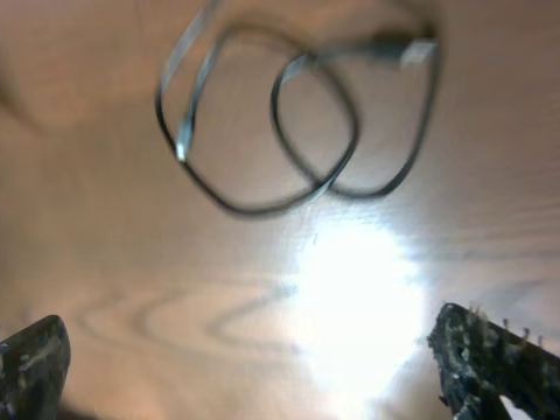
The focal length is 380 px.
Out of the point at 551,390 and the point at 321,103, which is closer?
the point at 551,390

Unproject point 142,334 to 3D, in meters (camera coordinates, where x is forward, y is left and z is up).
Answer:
(0.403, 0.151, -0.137)

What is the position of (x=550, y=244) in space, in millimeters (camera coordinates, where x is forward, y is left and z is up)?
(242, -160, -20)

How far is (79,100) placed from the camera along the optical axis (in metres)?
0.325

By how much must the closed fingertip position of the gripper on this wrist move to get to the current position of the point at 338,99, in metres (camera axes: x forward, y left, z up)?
(0.159, -0.048, 0.107)

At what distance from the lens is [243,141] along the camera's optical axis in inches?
11.26

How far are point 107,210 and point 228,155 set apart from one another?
15.0 centimetres

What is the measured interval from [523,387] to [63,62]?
14.88 inches

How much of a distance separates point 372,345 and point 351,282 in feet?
0.185

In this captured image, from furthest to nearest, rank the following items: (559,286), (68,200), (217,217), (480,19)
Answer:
(68,200), (217,217), (559,286), (480,19)

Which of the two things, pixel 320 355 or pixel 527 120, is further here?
pixel 320 355

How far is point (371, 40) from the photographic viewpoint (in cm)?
23.5

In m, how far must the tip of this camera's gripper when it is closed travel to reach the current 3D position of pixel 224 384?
0.325

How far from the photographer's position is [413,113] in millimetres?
242

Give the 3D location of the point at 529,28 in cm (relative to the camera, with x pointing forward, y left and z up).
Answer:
(21.1, -12.9, 9.5)

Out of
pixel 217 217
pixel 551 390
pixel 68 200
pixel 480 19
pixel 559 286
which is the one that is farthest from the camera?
pixel 68 200

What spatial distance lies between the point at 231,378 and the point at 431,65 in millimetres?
323

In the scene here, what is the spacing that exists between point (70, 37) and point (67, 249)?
0.222 metres

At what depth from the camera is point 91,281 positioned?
1.326 feet

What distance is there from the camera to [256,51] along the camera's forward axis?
260 millimetres

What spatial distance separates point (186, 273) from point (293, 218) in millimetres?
126

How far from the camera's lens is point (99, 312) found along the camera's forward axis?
0.417m

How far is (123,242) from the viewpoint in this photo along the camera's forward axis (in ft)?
1.200

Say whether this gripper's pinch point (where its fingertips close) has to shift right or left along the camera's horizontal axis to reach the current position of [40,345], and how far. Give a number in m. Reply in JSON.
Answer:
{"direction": "left", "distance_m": 0.046}

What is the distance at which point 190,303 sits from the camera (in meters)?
0.361

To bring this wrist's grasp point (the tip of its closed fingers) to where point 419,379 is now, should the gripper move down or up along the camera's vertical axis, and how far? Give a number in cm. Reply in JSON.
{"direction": "down", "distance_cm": 9.6}

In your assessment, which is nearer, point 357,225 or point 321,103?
point 321,103
